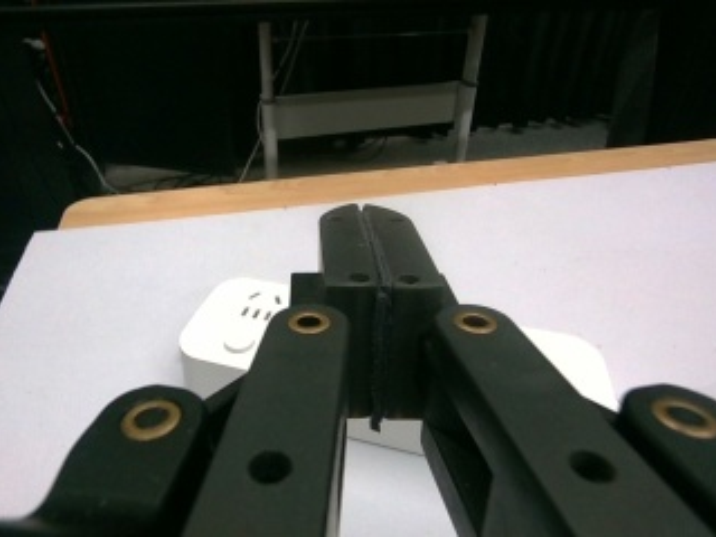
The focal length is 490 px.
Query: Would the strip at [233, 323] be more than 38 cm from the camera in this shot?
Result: No
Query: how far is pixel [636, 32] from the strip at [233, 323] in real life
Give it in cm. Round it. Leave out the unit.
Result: 179
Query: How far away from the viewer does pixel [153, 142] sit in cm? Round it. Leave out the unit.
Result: 171
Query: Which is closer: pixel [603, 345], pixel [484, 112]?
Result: pixel [603, 345]
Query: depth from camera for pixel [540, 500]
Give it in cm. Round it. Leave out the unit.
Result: 5
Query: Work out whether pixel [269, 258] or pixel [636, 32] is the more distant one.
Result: pixel [636, 32]
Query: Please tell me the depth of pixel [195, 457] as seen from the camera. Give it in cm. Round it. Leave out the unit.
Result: 6
